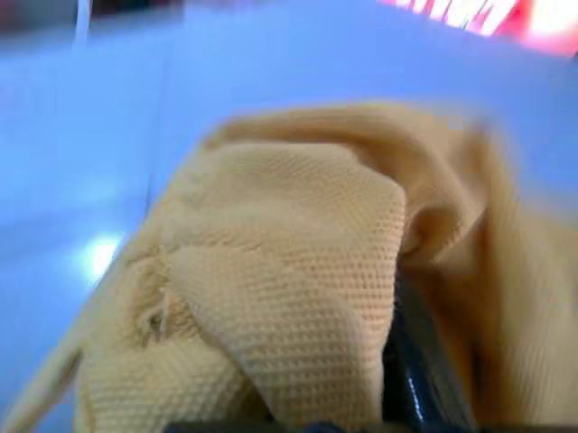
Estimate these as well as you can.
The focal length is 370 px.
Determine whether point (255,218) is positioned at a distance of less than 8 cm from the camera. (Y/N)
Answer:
Y
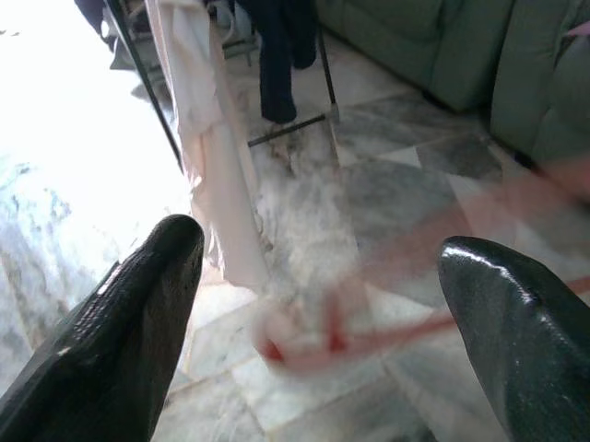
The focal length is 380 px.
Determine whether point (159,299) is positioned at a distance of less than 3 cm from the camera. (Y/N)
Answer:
N
